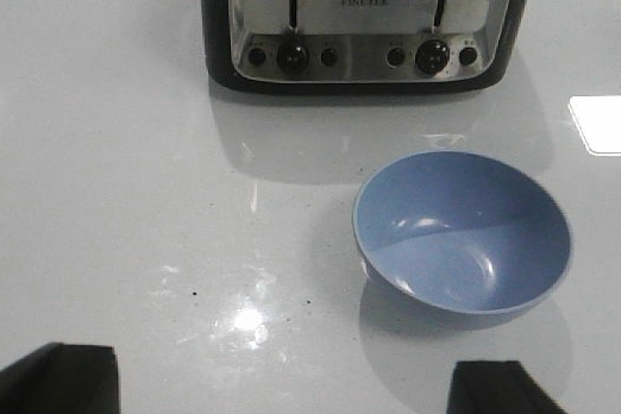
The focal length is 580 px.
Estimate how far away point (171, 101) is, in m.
0.531
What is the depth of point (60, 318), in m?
0.391
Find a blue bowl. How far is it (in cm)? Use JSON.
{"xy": [463, 238], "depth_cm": 42.2}
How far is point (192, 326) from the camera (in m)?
0.386
